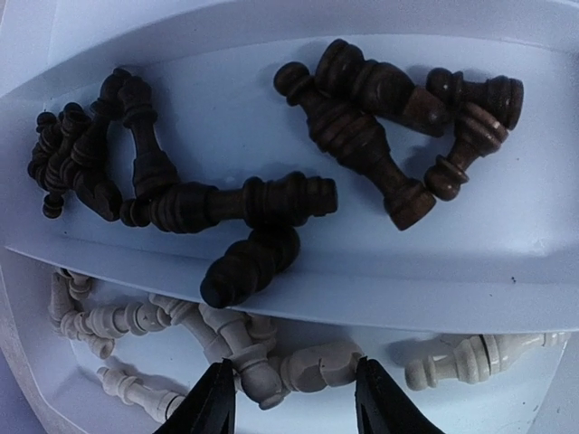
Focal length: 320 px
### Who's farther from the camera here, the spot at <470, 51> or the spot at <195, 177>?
the spot at <195, 177>

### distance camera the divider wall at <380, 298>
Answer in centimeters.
8.5 centimeters

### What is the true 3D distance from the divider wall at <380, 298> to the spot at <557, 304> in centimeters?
5.6 centimeters

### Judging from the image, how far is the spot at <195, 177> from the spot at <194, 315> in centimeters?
5.1 centimeters

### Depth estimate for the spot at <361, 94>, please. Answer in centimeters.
7.8 centimeters

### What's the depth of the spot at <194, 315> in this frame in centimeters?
11.2 centimeters

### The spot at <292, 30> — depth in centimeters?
8.8 centimeters

